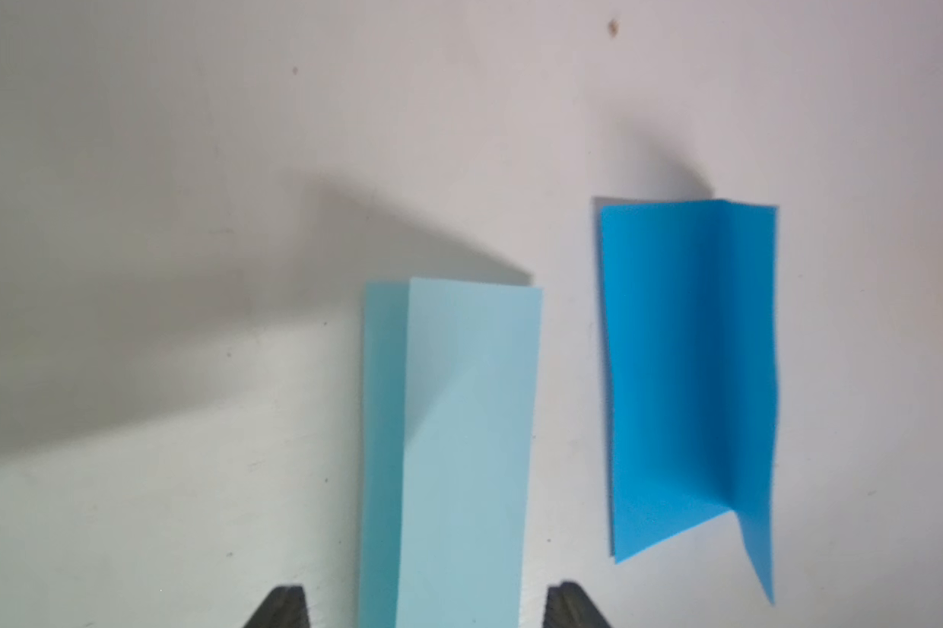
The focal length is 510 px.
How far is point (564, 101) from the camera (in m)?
0.159
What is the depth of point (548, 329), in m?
0.163
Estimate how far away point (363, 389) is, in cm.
14.0
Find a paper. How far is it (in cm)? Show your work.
Position in the image: (684, 256)
Endpoints: (687, 202), (690, 527)
Apparent size = √((690 - 687)² + (527 - 202)²) = 325 px
True size ≈ 11.6 cm
Distance from the camera = focal length × true size / apparent size = 510 × 11.6 / 325 = 18.2 cm
